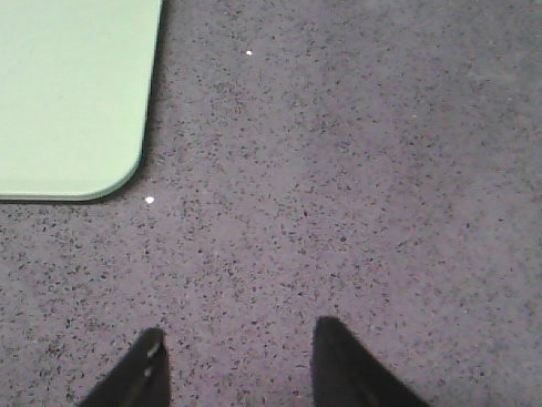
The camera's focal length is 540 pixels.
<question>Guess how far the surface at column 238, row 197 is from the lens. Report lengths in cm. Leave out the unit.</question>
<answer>33.1</answer>
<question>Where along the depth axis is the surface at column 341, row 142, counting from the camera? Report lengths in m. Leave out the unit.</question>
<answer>0.359</answer>
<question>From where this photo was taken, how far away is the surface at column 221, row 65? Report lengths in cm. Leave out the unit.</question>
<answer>39.4</answer>
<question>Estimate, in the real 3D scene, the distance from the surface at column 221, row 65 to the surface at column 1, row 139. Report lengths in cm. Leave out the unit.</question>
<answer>15.7</answer>
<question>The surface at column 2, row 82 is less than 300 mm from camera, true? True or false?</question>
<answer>false</answer>
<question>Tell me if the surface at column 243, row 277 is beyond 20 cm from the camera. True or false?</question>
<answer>true</answer>
